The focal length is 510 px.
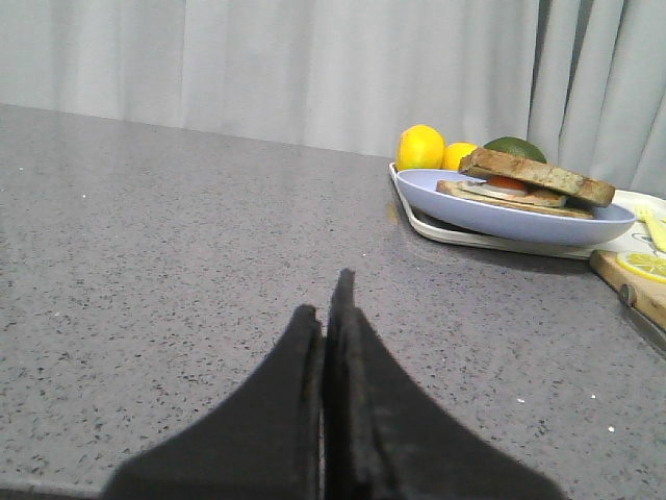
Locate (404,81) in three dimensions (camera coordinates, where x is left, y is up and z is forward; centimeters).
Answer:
(-10.3, 21.3, 75.1)

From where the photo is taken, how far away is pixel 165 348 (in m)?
0.269

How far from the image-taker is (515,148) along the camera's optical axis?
25.60 inches

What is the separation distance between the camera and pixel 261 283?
13.72 inches

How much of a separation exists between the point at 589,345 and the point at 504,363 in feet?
0.238

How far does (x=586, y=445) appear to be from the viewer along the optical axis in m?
0.242

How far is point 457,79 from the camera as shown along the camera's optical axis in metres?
0.748

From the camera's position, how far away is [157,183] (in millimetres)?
522

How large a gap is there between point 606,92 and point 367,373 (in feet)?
2.695

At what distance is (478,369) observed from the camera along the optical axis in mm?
289

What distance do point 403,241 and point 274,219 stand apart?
12.0 centimetres

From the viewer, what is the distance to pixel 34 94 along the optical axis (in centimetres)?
75.9

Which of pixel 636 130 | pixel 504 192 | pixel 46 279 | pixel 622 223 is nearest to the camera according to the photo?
pixel 46 279

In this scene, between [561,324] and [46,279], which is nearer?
[46,279]

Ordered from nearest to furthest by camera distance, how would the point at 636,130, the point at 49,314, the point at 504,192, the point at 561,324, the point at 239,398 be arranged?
the point at 239,398, the point at 49,314, the point at 561,324, the point at 504,192, the point at 636,130

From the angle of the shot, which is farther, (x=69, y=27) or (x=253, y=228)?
(x=69, y=27)

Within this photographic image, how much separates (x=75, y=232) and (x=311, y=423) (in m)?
0.361

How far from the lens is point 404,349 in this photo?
29.7 cm

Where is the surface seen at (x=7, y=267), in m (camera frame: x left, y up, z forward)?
(0.207, -0.026, 0.326)

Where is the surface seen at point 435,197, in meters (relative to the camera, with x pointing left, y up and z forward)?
(-0.087, 0.025, 0.439)

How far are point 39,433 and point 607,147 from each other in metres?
0.820

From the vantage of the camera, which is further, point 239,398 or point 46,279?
point 46,279

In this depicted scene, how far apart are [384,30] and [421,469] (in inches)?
28.87
